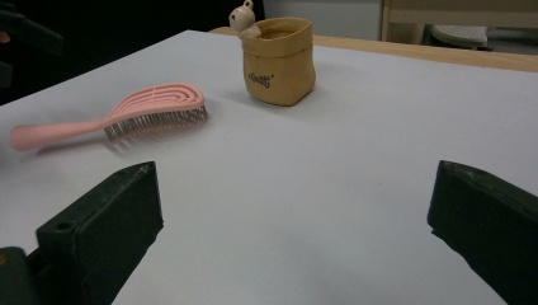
Input: Nudging the pink hairbrush so it sits nearer the image's vertical centre line means moving it which way, right or left?
A. right
B. left
Output: A. right
Input: In the image, which direction should the pink hairbrush be nudged to increase its distance from the tan cup, left or right?
A. right
B. left
Output: B. left
